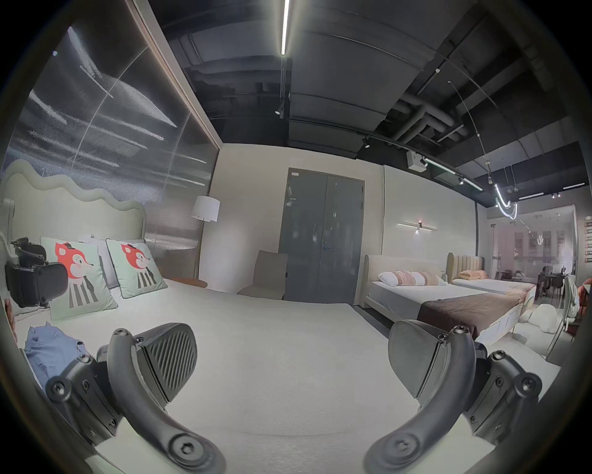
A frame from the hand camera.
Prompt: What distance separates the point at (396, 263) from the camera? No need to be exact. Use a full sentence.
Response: Looking through the camera, the point at (396, 263) is about 285 centimetres away.

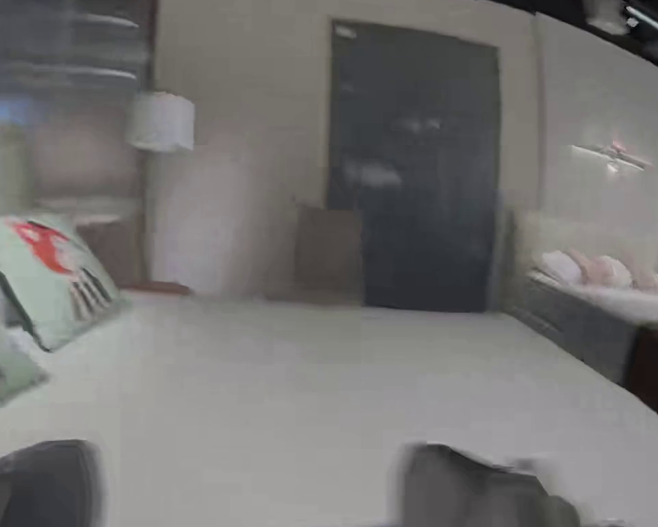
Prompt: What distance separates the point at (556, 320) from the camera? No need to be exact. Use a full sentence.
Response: Looking through the camera, the point at (556, 320) is about 240 centimetres away.

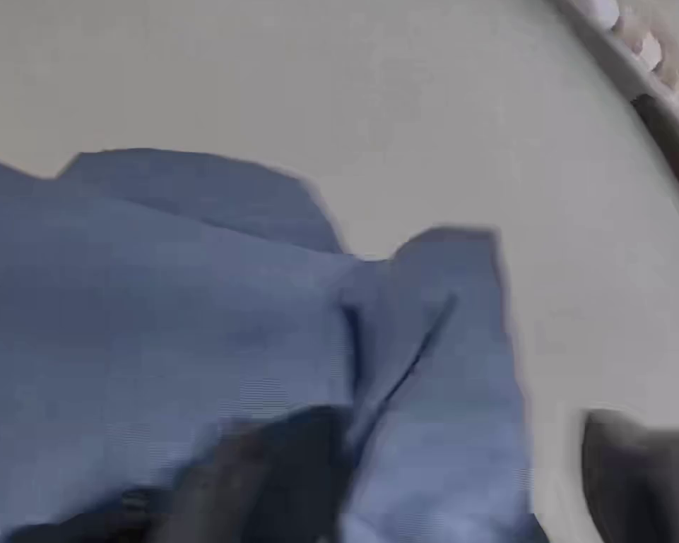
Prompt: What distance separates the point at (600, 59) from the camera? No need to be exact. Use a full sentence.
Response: Looking through the camera, the point at (600, 59) is about 166 centimetres away.

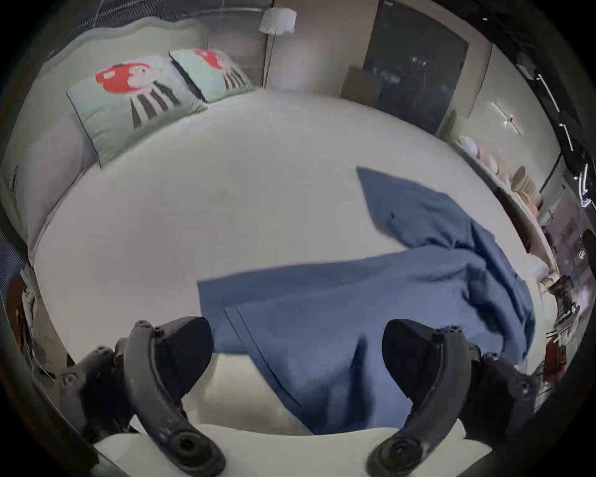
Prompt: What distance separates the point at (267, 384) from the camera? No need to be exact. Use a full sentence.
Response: Looking through the camera, the point at (267, 384) is about 10 centimetres away.

